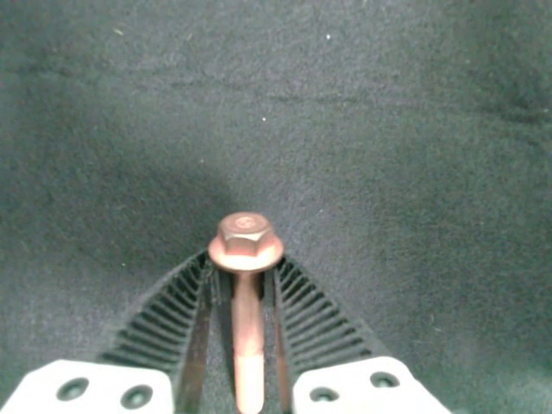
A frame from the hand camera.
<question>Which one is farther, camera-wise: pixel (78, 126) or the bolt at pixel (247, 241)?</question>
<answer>pixel (78, 126)</answer>
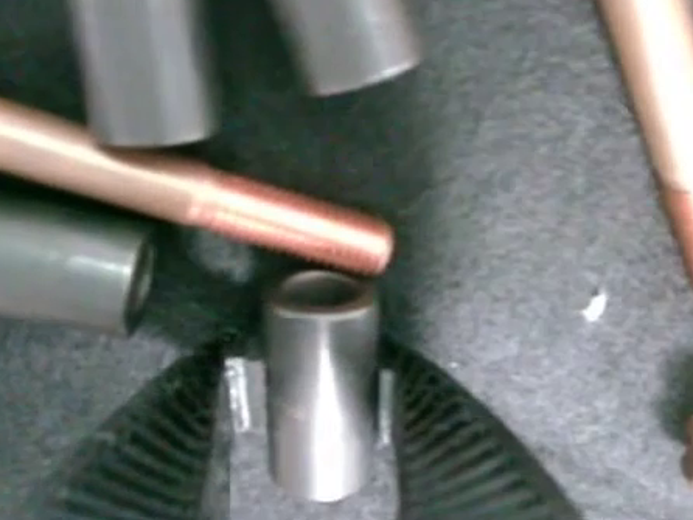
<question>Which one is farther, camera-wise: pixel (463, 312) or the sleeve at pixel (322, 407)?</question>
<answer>pixel (463, 312)</answer>
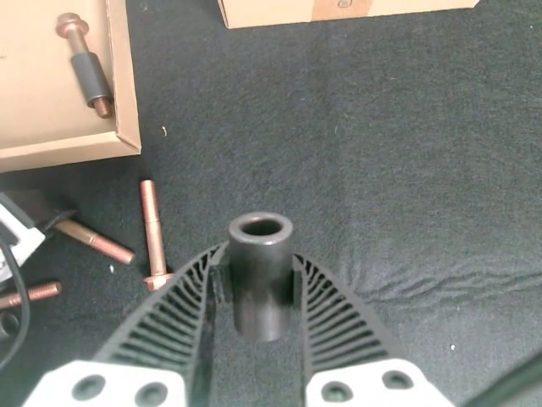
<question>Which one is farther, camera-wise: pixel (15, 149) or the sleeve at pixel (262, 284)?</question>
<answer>pixel (15, 149)</answer>
